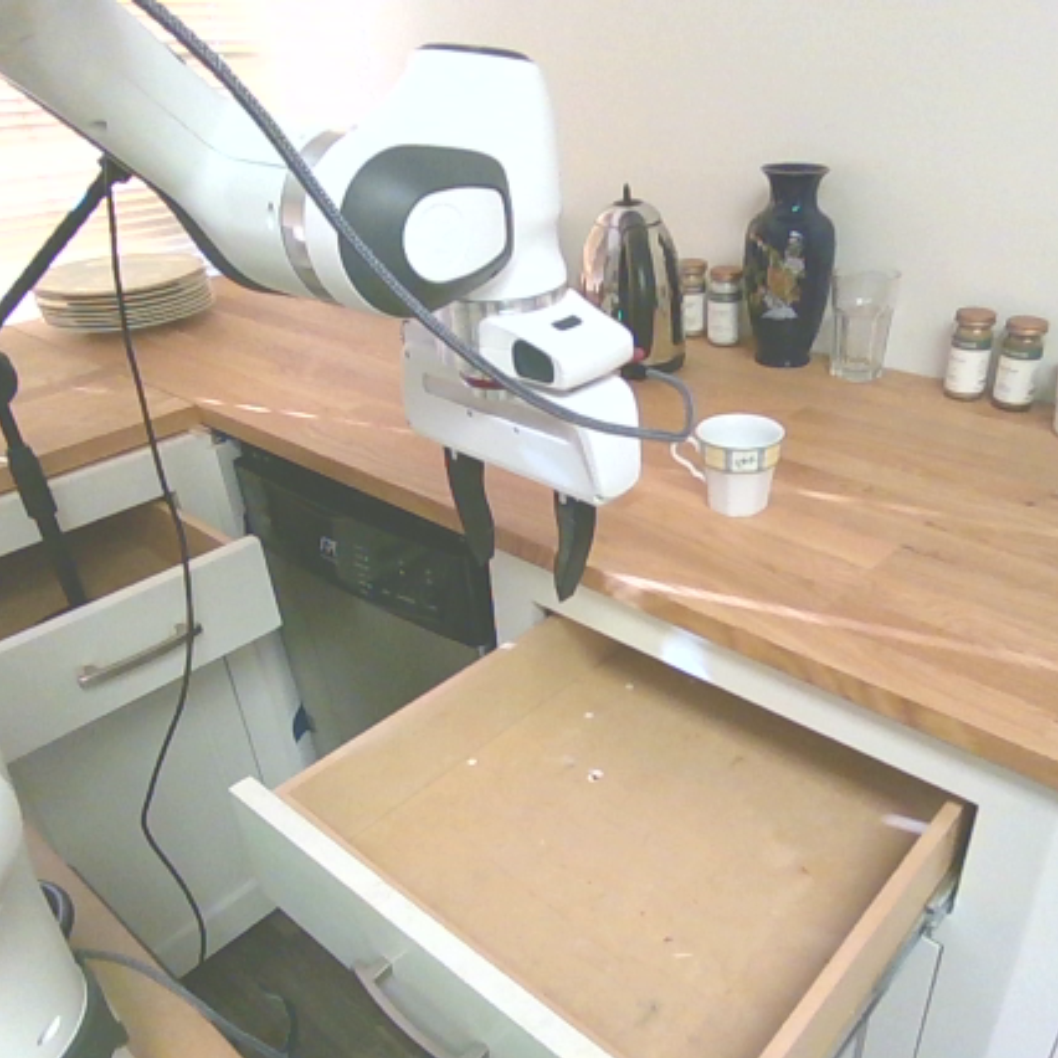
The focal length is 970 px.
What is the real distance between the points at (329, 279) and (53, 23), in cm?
16.2
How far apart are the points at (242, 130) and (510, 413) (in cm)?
21.9
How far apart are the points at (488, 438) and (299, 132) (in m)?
0.218
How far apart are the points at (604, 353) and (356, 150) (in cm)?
17.6
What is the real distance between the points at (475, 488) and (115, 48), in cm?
34.1
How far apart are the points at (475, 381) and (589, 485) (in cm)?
10.1
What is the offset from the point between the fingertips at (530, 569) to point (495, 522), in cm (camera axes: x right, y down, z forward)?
-2.8, -3.7, 1.2
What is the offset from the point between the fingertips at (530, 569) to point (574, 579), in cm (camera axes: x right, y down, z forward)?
3.5, 0.8, -3.5
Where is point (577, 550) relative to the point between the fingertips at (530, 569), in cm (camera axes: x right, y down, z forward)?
3.8, -1.3, -5.2
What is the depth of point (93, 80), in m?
0.451
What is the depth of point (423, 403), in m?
0.696
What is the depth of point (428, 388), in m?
0.688
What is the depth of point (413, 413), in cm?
70.9
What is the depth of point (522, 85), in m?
0.533
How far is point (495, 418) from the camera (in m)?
0.651
